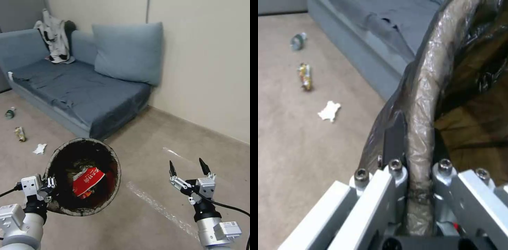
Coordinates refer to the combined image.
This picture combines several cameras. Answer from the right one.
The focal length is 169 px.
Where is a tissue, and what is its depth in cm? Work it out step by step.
Pixel: (329, 110)
Endpoints: (324, 119), (333, 101)
Size in the image = √((333 - 324)² + (119 - 101)²) = 20 px
Real size ≈ 9.5 cm
Distance = focal length · real size / size in the image = 169 · 9.5 / 20 = 80.3 cm
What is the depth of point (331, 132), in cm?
73.1
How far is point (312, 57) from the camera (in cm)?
107.6
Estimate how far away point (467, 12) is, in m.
0.119
